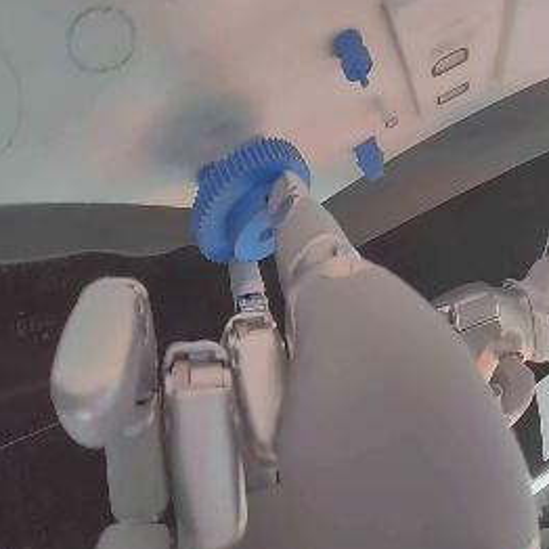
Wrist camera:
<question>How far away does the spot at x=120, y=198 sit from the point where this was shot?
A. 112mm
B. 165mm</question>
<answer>B.</answer>
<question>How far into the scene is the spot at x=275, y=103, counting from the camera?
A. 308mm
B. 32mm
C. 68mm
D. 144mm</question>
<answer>D.</answer>
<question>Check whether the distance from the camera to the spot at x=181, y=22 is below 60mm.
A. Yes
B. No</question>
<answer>B.</answer>
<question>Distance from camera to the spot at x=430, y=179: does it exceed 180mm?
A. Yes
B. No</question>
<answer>A.</answer>
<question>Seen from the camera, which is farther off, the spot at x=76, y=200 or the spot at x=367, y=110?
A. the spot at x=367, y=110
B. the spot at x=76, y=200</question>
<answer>A.</answer>
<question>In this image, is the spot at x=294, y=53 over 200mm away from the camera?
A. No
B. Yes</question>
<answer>A.</answer>
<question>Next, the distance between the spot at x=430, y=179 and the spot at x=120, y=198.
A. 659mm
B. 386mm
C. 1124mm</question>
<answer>B.</answer>
